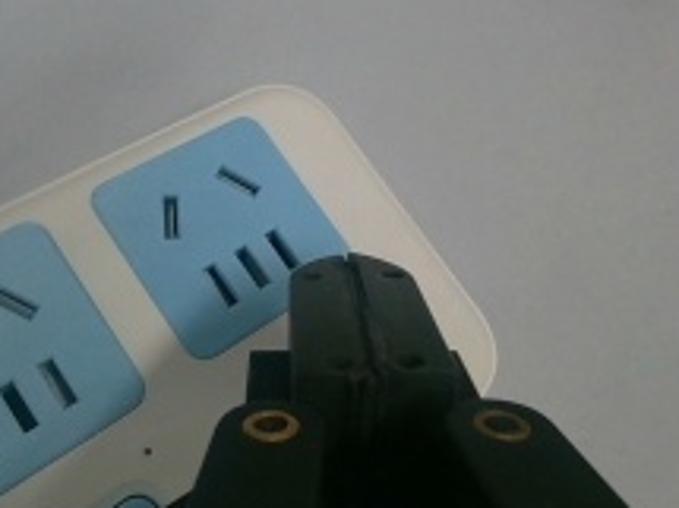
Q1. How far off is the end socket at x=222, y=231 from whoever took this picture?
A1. 115 mm.

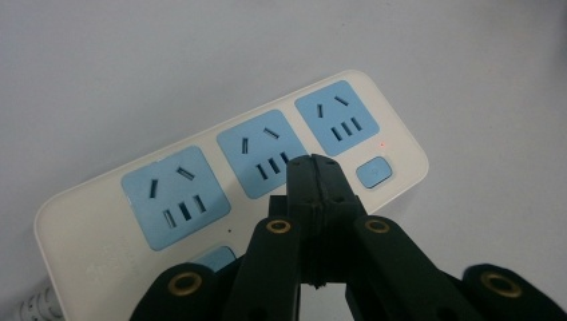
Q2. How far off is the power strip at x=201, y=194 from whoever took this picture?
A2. 120 mm.

